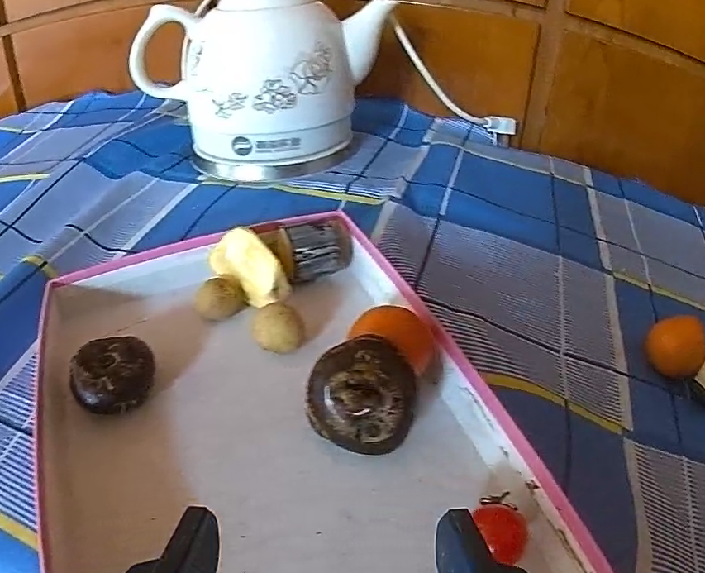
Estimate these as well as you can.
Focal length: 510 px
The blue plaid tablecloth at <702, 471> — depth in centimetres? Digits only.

21.7

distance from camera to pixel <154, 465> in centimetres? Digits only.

20.1

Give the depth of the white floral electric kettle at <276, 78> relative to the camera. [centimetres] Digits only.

37.8

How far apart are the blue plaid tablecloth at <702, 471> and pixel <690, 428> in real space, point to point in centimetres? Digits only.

3.1

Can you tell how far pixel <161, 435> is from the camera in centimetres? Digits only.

21.5

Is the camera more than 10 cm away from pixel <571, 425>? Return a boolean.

true

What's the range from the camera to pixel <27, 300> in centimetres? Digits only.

27.9

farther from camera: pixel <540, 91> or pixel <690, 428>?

pixel <540, 91>

